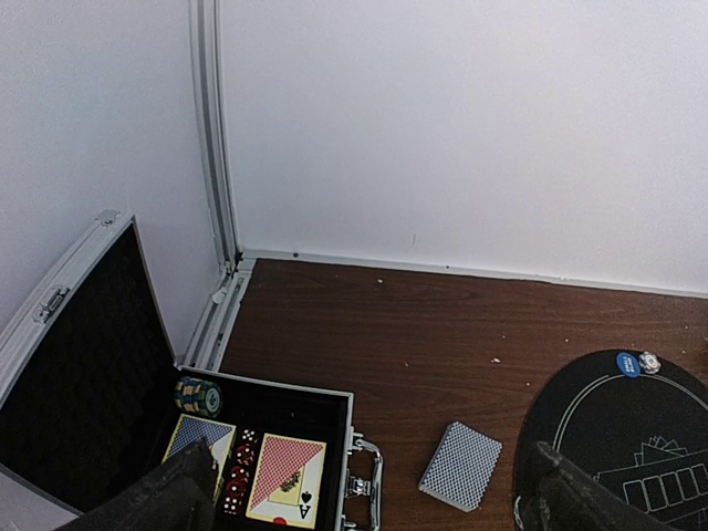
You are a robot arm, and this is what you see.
The case @ <90, 371> - right of the hand or not?
no
Checking: how far is the case @ <90, 371> from my camera right now in m? Just the number.
0.231
